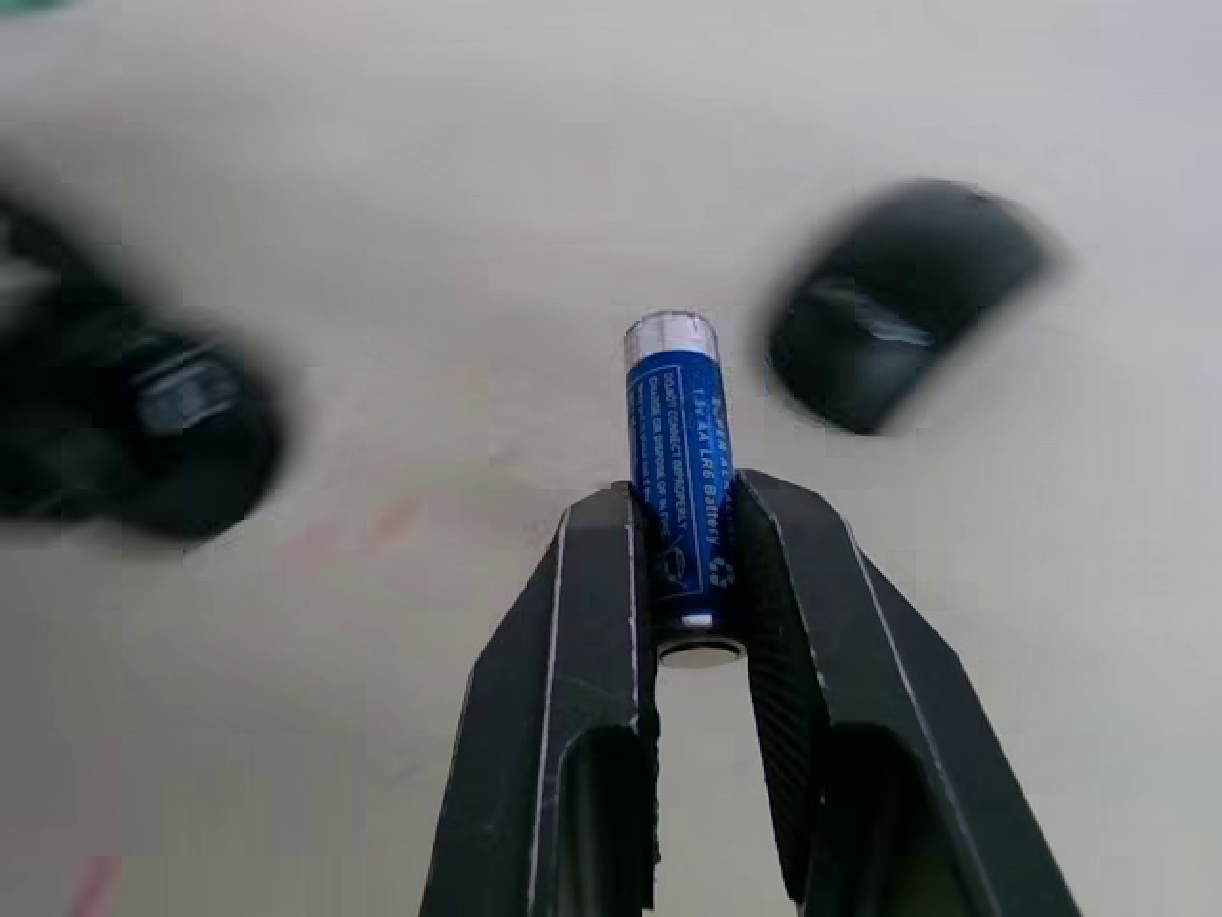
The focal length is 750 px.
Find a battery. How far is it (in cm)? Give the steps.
Location: (676, 396)
Edges: (635, 491), (732, 486)
Span in pixels = √((732 − 635)² + (491 − 486)²) = 97 px
Actual span ≈ 1.2 cm
Distance from the camera = focal length × actual span / span in pixels = 750 × 1.2 / 97 = 9.3 cm
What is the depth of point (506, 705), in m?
0.06
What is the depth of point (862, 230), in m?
0.22
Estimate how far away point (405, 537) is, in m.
0.19
